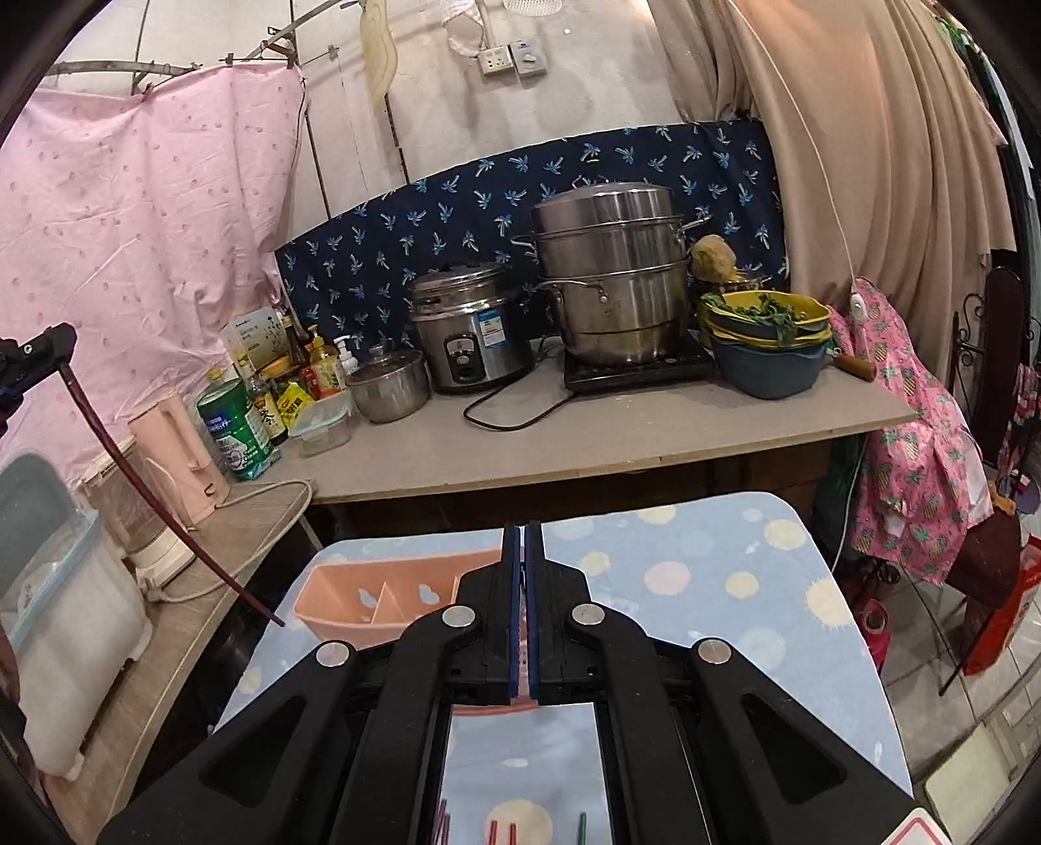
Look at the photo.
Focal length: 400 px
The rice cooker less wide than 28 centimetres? yes
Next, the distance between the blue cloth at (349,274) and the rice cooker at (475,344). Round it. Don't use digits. fifty-five centimetres
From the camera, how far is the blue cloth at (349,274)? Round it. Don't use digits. one hundred three centimetres
